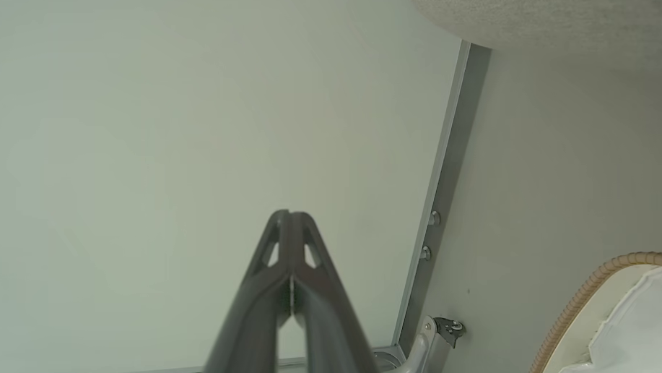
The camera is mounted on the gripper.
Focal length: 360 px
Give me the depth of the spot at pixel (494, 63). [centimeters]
around 75.7 centimeters
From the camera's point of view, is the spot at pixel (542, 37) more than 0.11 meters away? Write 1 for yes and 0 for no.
1
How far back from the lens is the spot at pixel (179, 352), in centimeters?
around 83.5 centimeters
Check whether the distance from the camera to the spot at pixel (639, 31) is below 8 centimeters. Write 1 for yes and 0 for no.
0
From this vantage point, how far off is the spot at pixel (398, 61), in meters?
around 0.679 meters
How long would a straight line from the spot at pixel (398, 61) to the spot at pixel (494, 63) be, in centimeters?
around 21.3 centimeters
